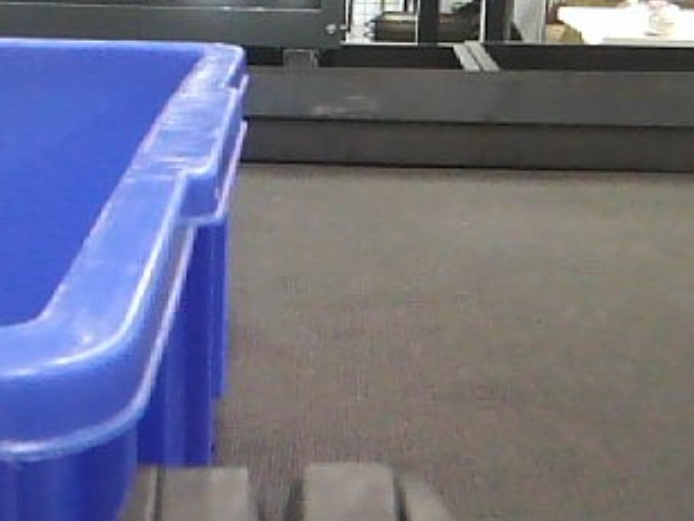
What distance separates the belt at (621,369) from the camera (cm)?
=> Its depth is about 60.0 centimetres.
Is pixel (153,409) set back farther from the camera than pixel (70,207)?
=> nope
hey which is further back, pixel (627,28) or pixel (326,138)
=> It would be pixel (627,28).
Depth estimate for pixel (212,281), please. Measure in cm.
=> Looks like 33.1 centimetres.
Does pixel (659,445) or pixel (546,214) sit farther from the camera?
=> Pixel (546,214), I'd say.
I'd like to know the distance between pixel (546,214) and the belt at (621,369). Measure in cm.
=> Approximately 28.4 centimetres.
